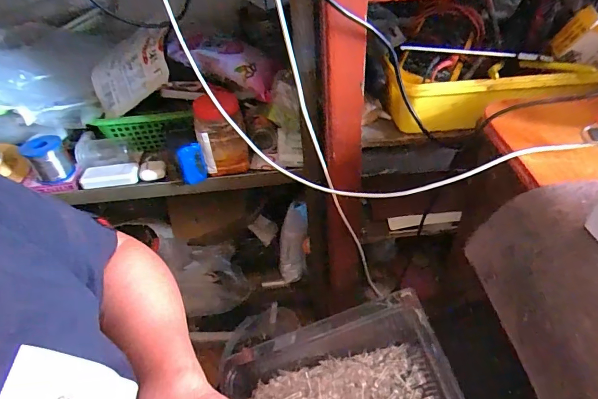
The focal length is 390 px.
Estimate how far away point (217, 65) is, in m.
0.713
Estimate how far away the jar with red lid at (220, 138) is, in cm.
65.8
